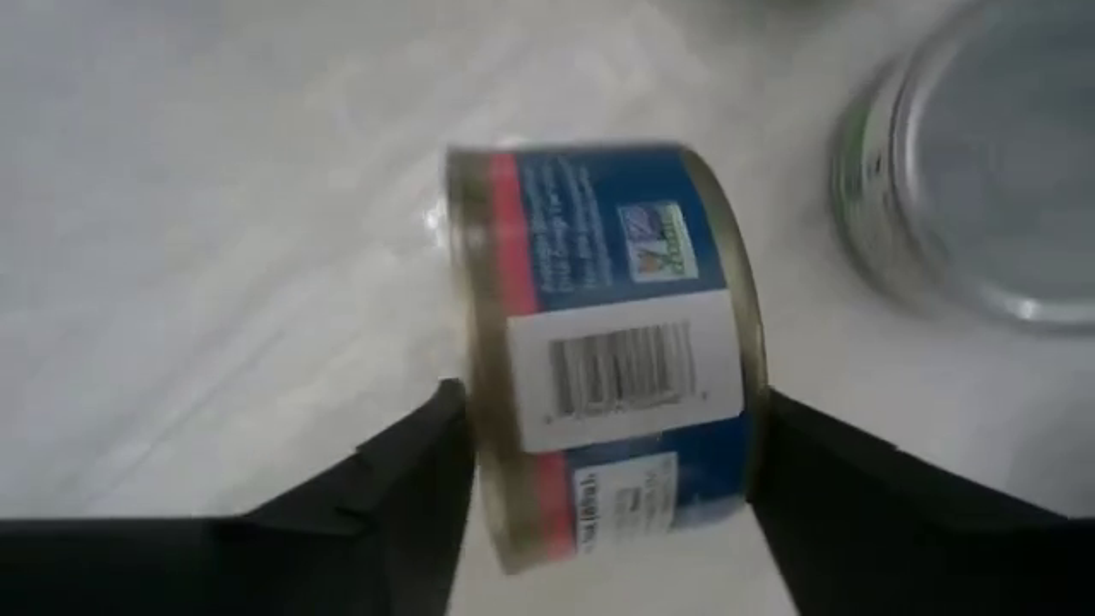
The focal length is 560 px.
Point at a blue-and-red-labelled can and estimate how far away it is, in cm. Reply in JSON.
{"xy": [618, 377], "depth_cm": 7.6}
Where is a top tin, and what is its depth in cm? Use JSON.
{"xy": [994, 120], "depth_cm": 11.8}
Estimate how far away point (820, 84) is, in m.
0.15
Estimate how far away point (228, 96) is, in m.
0.15
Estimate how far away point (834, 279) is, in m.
0.15
